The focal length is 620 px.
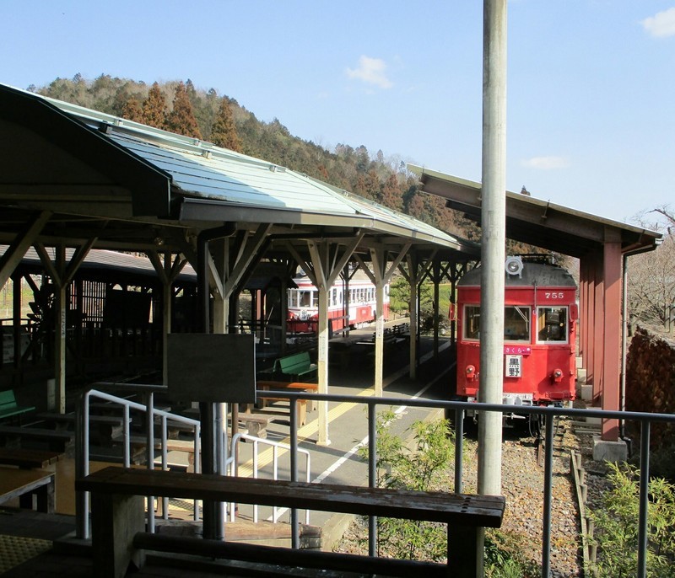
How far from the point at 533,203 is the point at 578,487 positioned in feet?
15.2

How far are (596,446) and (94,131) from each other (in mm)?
8713

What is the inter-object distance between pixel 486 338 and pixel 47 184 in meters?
3.69

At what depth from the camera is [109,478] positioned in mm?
2740

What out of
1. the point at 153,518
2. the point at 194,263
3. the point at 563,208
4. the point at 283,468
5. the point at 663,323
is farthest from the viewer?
the point at 663,323

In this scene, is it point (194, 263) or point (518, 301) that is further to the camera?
point (518, 301)

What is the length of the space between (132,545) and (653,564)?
12.2 feet

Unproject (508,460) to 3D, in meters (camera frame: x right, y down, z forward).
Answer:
(2.65, 2.67, 9.57)

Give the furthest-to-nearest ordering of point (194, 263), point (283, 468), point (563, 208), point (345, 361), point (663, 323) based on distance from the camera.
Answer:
point (663, 323) > point (345, 361) > point (563, 208) > point (283, 468) > point (194, 263)

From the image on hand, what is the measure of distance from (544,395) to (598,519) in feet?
18.3

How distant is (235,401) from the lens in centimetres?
283

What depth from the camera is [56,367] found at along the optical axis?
928 cm

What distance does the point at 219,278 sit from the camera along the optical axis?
6.52 m

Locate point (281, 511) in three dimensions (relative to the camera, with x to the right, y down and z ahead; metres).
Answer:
(-0.58, 2.29, 6.33)

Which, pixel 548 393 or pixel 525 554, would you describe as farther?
pixel 548 393

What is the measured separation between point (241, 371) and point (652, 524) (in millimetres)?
3771

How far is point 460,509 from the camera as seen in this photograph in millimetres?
2340

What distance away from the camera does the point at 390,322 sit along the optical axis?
3862 cm

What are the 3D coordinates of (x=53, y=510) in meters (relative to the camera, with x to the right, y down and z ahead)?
(-2.36, 1.84, 5.12)

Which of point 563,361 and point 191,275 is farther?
point 191,275

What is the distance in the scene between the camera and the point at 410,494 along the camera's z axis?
2.54m

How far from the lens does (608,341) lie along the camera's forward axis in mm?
9422

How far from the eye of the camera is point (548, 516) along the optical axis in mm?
2709
